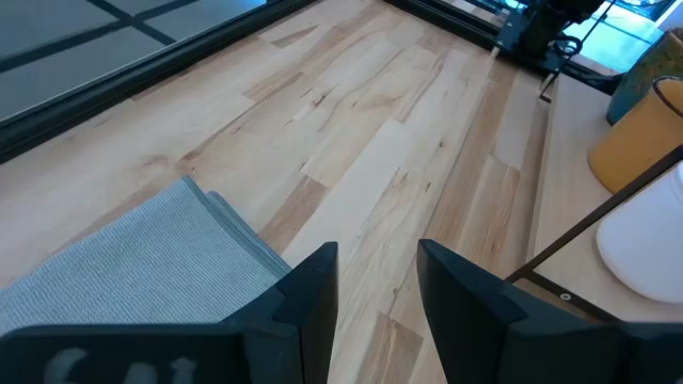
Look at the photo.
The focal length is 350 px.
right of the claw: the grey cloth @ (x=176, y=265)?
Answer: No
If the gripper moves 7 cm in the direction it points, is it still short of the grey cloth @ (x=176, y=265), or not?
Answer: Yes
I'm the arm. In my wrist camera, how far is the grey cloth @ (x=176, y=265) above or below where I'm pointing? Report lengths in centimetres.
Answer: Down 7.3 cm
